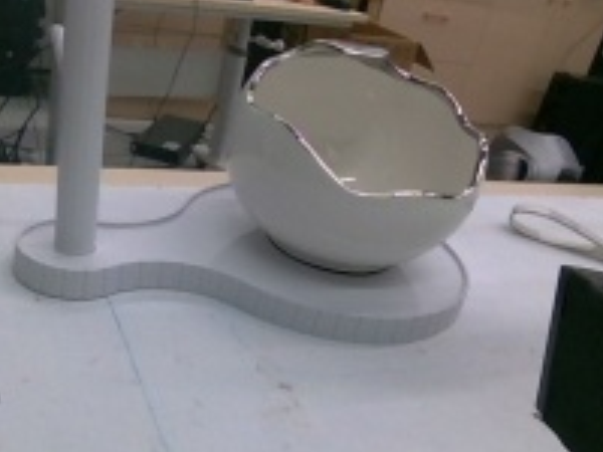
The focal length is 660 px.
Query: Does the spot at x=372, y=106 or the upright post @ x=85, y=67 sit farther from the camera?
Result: The spot at x=372, y=106 is the farther one.
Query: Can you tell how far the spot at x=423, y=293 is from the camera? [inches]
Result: 14.1 in from the camera.
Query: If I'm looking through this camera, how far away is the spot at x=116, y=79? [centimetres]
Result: It's roughly 193.9 cm from the lens.
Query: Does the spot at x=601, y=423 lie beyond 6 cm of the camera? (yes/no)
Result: yes
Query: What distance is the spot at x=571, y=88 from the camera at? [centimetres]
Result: Roughly 331.7 cm.
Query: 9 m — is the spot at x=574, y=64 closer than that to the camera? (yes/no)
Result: yes
